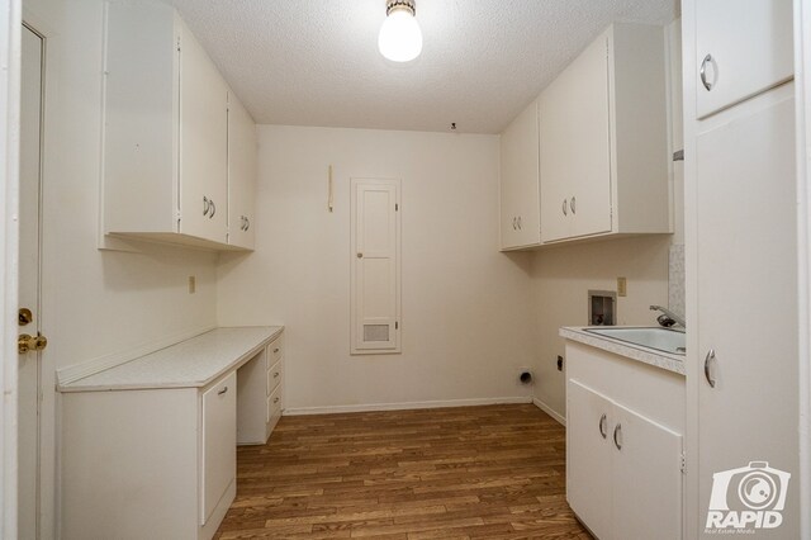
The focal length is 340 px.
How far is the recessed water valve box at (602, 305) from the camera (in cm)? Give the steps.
Opposite edges: (602, 290), (602, 325)
True span ≈ 23.9 cm
Span in the image = 325 - 290 = 35 px
Distance from the camera = focal length · true span / span in the image = 340 · 23.9 / 35 = 232.2 cm
